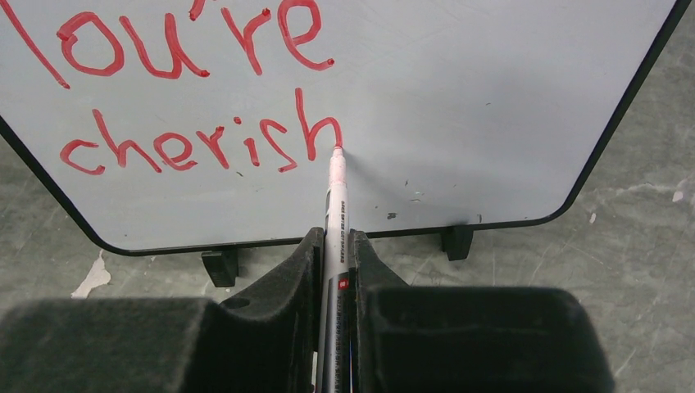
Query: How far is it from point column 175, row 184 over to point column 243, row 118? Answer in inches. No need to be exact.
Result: approx. 2 inches
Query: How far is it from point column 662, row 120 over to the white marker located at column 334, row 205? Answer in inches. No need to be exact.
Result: approx. 12 inches
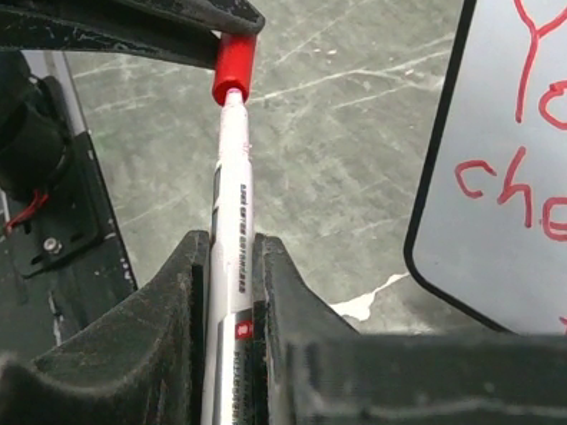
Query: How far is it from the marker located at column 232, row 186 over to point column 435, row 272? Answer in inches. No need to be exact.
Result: approx. 9 inches
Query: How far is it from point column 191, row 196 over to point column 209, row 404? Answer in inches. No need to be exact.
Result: approx. 14 inches
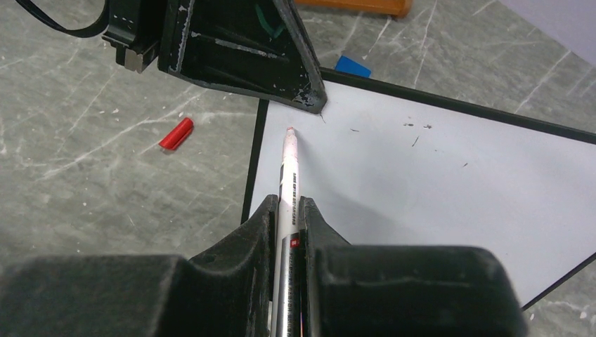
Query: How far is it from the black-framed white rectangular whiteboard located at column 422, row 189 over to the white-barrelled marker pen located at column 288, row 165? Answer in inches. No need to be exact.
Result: approx. 5 inches
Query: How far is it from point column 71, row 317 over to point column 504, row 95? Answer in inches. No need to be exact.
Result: approx. 21 inches
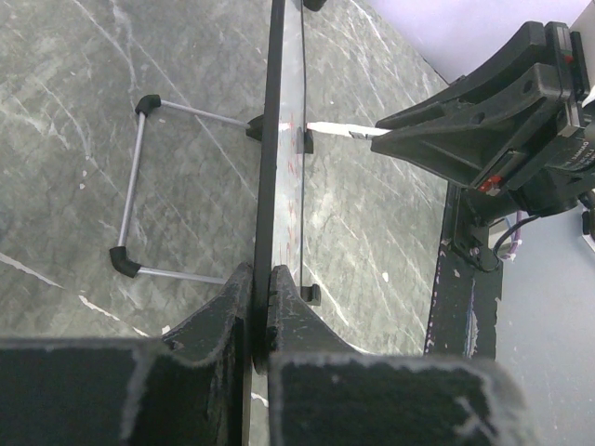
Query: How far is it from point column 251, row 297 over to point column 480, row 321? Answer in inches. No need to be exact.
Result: approx. 18 inches
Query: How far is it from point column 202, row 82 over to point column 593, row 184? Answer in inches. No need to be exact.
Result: approx. 17 inches
